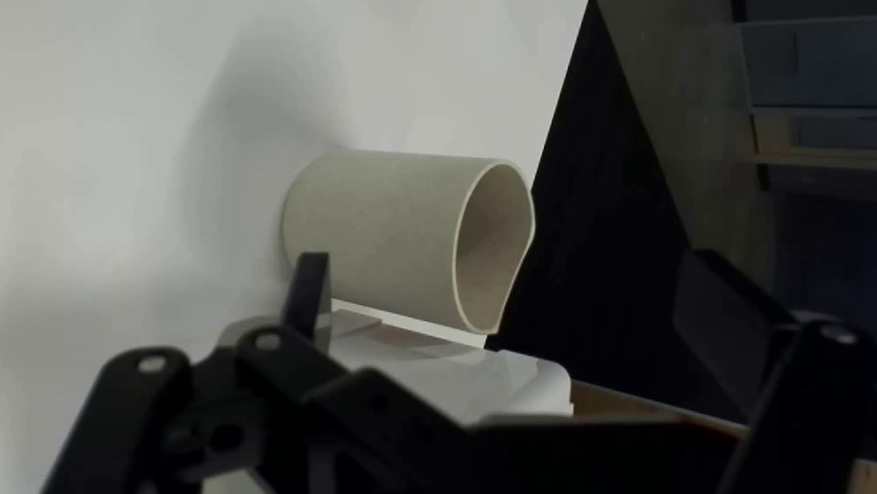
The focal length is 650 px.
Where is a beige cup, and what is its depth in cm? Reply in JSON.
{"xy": [419, 219], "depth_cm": 27.1}
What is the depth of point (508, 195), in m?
0.315
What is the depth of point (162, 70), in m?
0.262
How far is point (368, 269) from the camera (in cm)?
28.8
